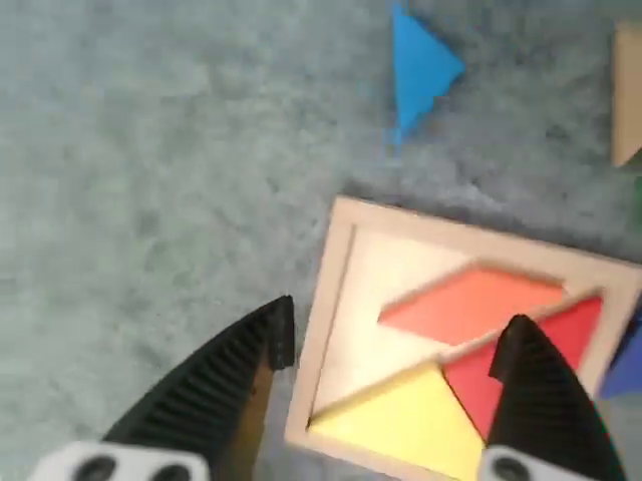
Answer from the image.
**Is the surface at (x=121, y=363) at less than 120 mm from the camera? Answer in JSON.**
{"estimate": false}

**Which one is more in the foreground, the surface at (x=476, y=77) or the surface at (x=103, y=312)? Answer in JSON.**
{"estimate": "surface at (x=476, y=77)"}

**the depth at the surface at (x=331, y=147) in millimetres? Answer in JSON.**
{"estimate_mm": 205}

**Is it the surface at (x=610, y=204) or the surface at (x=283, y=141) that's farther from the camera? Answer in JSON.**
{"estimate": "surface at (x=283, y=141)"}

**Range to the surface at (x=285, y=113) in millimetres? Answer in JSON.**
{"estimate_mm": 208}

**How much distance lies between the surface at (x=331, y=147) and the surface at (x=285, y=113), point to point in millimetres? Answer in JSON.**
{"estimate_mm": 27}

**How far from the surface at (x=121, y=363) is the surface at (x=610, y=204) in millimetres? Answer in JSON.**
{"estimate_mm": 255}

